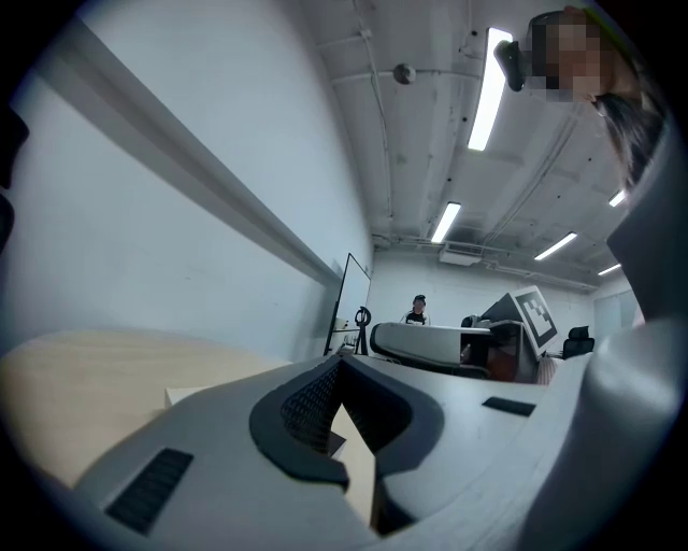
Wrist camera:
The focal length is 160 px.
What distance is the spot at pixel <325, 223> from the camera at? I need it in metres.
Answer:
1.51
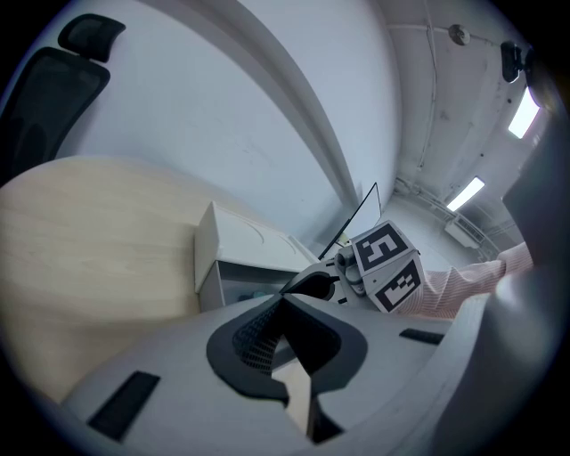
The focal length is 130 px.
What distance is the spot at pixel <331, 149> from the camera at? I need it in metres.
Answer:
1.02
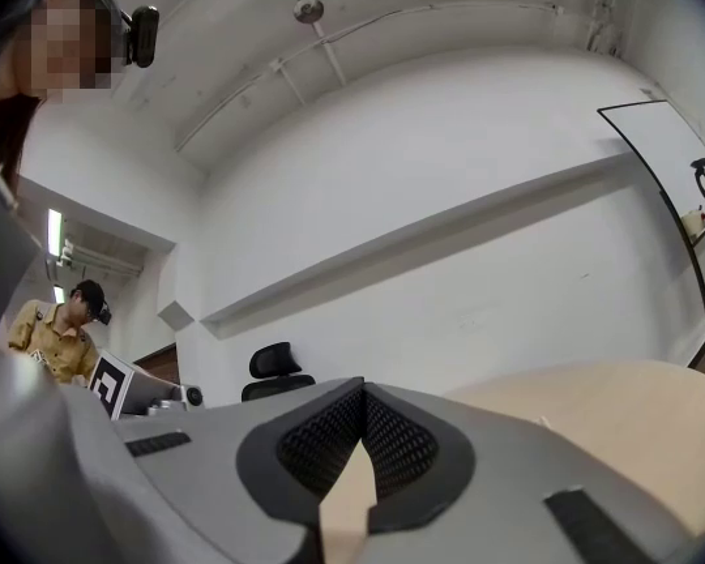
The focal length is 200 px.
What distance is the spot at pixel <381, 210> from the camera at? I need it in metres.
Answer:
0.88
